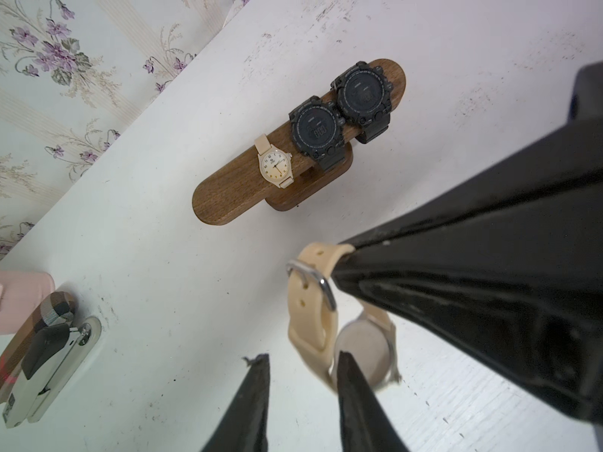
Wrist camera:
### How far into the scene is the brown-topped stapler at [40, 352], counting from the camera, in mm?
Around 326 millimetres

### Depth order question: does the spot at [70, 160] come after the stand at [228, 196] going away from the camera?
Yep

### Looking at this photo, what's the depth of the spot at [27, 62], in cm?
Around 36.8 centimetres

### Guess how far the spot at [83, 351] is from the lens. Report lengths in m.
Around 0.367 metres

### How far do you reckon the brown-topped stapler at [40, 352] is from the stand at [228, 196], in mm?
Around 316 millimetres

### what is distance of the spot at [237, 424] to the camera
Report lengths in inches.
Around 2.5 inches

